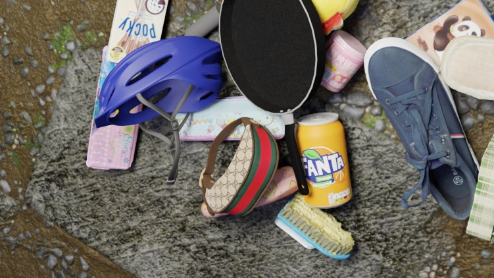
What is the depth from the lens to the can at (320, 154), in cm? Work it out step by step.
Edges: (318, 113), (329, 208)
Real size across the view ≈ 15.6 cm
Apparent size = √((329 - 318)² + (208 - 113)²) = 96 px
Focal length ≈ 600 px
Distance from the camera = focal length × real size / apparent size = 600 × 15.6 / 96 = 97.5 cm
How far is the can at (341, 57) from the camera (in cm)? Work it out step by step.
Edges: (347, 32), (334, 92)
Real size across the view ≈ 9.5 cm
Apparent size = √((347 - 334)² + (92 - 32)²) = 61 px
Distance from the camera = focal length × real size / apparent size = 600 × 9.5 / 61 = 93.4 cm
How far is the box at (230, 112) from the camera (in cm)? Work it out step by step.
Edges: (180, 130), (284, 128)
Real size across the view ≈ 18.1 cm
Apparent size = √((284 - 180)² + (130 - 128)²) = 104 px
Distance from the camera = focal length × real size / apparent size = 600 × 18.1 / 104 = 104.4 cm
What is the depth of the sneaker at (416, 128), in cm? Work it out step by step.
Edges: (401, 38), (452, 217)
Real size across the view ≈ 26.6 cm
Apparent size = √((452 - 401)² + (217 - 38)²) = 186 px
Distance from the camera = focal length × real size / apparent size = 600 × 26.6 / 186 = 85.8 cm
